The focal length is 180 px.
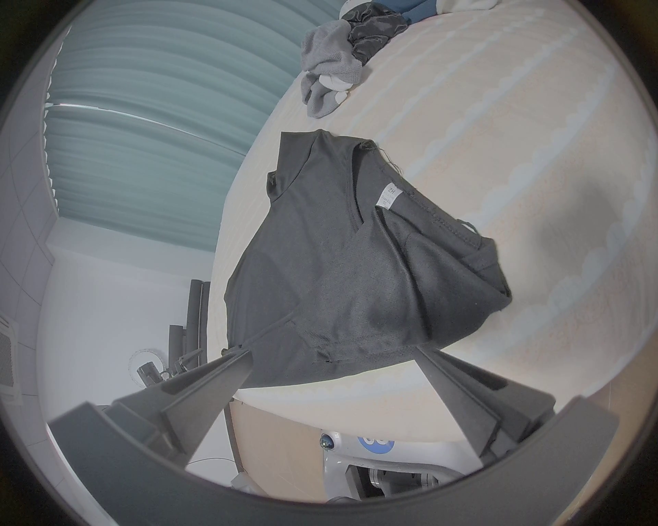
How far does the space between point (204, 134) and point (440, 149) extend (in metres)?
1.799

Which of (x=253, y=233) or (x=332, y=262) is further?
(x=253, y=233)

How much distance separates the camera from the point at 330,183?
232 millimetres

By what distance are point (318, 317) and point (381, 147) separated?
0.694ft

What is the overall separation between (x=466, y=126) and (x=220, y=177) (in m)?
2.003

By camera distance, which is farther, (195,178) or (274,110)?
(195,178)

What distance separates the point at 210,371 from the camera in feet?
0.199

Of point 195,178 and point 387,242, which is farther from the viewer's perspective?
point 195,178

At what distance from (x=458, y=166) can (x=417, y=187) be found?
0.040 meters

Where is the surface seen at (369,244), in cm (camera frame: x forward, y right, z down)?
(16.6, 3.9, -1.8)

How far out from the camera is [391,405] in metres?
0.119

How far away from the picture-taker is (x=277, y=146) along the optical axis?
0.510 m

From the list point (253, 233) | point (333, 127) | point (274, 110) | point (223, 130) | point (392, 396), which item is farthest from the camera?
point (223, 130)

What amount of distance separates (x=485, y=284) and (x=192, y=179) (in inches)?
84.89

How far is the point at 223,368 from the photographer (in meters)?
0.065

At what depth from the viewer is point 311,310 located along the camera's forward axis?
0.690 ft

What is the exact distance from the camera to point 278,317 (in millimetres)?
271

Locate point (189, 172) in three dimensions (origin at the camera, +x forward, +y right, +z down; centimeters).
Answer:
(133.8, -136.2, -88.5)

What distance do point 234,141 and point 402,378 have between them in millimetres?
1851

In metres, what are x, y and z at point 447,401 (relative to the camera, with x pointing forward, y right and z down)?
(0.055, 0.051, 0.060)

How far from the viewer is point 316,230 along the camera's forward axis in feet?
0.774

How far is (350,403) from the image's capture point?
0.486ft

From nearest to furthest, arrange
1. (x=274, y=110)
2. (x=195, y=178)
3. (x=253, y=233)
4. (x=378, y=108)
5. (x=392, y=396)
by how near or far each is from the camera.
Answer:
1. (x=392, y=396)
2. (x=378, y=108)
3. (x=253, y=233)
4. (x=274, y=110)
5. (x=195, y=178)
